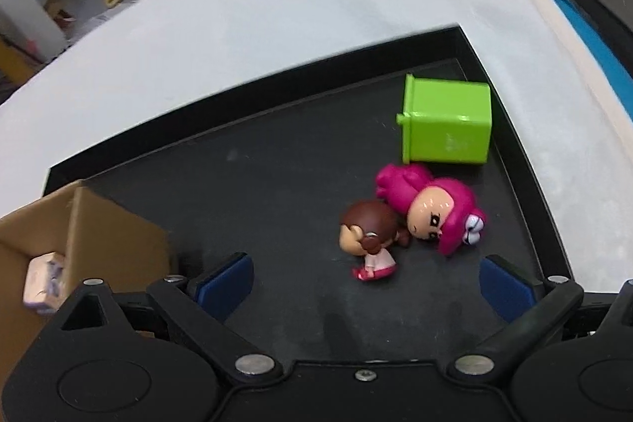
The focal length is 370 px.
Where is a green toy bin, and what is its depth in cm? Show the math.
Location: (445, 118)
Edge pixels: (397, 118), (491, 119)
Apparent size = √((491 - 397)² + (119 - 118)²) = 94 px
Physical size ≈ 5.1 cm
Distance from the camera = focal length × physical size / apparent size = 370 × 5.1 / 94 = 20.1 cm
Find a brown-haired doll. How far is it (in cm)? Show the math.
Location: (373, 227)
Edge pixels: (357, 202), (390, 274)
Apparent size = √((390 - 357)² + (274 - 202)²) = 79 px
Physical size ≈ 4.2 cm
Distance from the camera = focal length × physical size / apparent size = 370 × 4.2 / 79 = 19.7 cm
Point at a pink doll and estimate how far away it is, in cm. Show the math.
Location: (442, 211)
Edge pixels: (378, 174), (480, 235)
Apparent size = √((480 - 378)² + (235 - 174)²) = 119 px
Physical size ≈ 6.5 cm
Distance from the camera = focal length × physical size / apparent size = 370 × 6.5 / 119 = 20.2 cm
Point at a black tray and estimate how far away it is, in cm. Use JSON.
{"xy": [255, 168], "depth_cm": 25.3}
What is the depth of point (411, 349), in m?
0.18
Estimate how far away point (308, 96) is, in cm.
27.2
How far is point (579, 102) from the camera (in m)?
0.23
